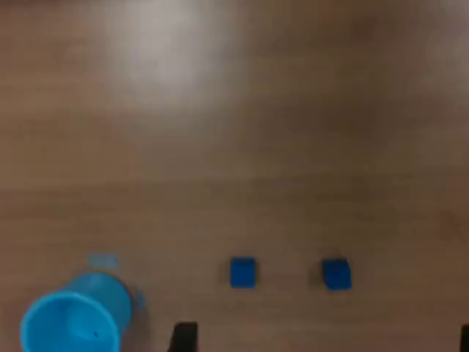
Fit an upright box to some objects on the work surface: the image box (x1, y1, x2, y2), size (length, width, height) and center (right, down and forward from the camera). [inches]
1. blue cube: [322, 258, 352, 291]; [1.1, 0.9, 1.1]; [4.2, 4.1, 18.8] in
2. blue cube: [230, 257, 256, 288]; [1.0, 0.9, 1.1]; [0.4, 4.1, 19.1] in

